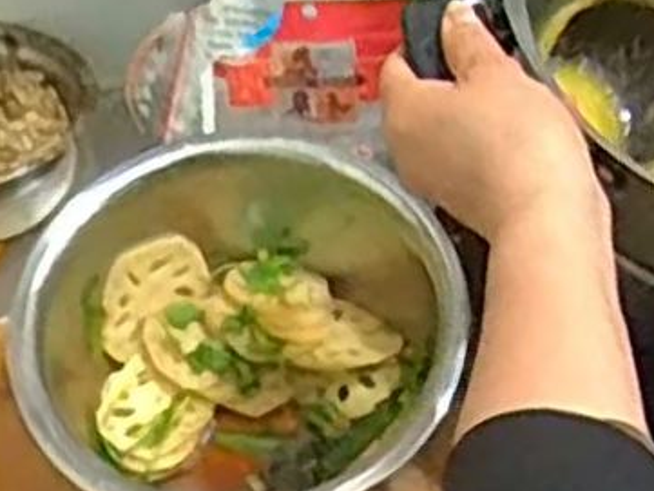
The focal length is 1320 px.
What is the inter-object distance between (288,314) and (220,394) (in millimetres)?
55

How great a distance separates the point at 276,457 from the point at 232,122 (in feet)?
0.596

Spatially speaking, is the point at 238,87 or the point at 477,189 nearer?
the point at 477,189

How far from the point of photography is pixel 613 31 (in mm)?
731

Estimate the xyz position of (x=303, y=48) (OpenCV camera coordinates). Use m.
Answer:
(-0.013, -0.107, 0.713)

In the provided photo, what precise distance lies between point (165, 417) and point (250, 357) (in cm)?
5.4

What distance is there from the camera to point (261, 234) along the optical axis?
2.545ft

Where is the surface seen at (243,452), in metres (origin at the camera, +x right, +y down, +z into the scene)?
(-0.042, 0.106, 0.686)

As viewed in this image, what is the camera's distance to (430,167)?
492mm

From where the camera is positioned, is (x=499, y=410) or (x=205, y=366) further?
(x=205, y=366)

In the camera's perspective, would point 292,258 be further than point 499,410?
Yes

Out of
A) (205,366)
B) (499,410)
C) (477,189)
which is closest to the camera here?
(499,410)

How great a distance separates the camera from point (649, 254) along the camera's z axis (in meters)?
0.623

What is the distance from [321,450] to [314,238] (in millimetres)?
127

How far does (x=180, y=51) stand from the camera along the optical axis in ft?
2.402

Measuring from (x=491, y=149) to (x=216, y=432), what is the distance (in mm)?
290

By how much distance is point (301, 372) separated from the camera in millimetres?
691

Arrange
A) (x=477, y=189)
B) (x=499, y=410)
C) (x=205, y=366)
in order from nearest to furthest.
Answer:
(x=499, y=410)
(x=477, y=189)
(x=205, y=366)

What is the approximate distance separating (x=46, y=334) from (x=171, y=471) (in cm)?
9.8

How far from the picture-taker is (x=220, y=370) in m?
0.690

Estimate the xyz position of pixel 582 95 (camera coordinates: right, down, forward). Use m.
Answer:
(0.146, -0.086, 0.741)

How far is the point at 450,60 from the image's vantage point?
0.512 m

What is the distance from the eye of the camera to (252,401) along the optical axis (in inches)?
27.32
